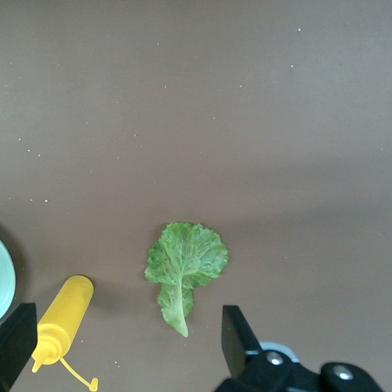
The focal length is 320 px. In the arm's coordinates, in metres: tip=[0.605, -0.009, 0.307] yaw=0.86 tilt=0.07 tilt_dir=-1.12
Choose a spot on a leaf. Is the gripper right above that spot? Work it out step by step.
Leaf: at (184, 266)
Going straight down, the gripper lands at: (149, 200)
Error right in the picture ≈ 0.050 m
Error up in the picture ≈ -0.097 m
Picture right, in the arm's axes = (cos(yaw), sin(yaw)) = (cos(0.86), sin(0.86)) = (0.652, 0.758)
Picture up, in the arm's axes = (-sin(yaw), cos(yaw)) = (-0.758, 0.652)
Move = error right × picture right + error up × picture up = 0.050 × (0.652, 0.758) + (-0.097) × (-0.758, 0.652) = (0.106, -0.025) m
Goal = tip + move = (0.605, -0.009) + (0.106, -0.025) = (0.711, -0.034) m
Length of the move = √(0.106² + (-0.025)²) = 0.109 m
Lined up (within 0.02 m)? 0.109 ≥ 0.02, so no
